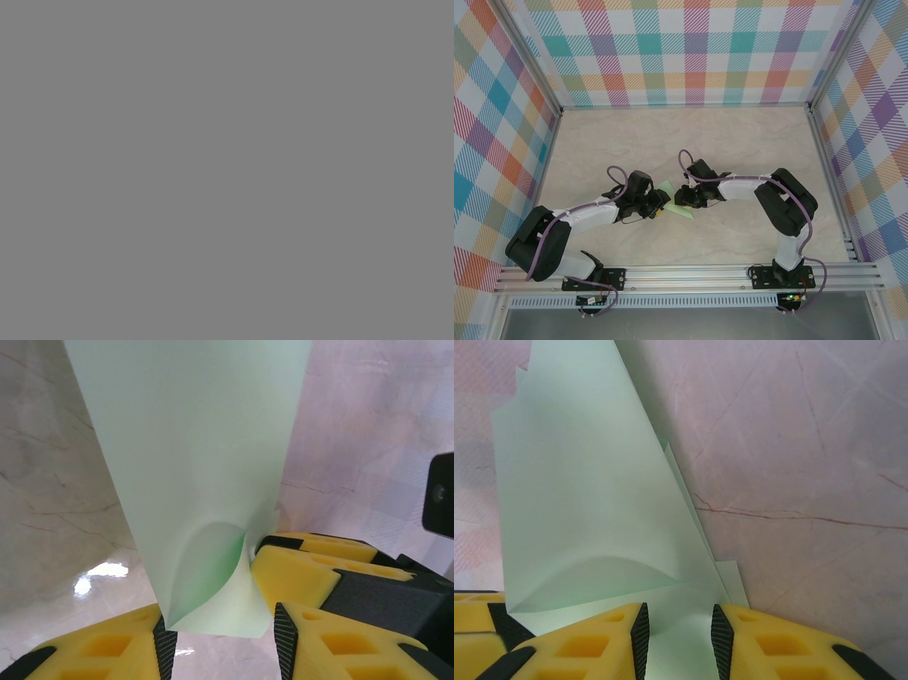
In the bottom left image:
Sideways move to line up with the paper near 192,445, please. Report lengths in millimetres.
12 mm left.

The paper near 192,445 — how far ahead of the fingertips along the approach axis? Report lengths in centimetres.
Around 3.5 cm.

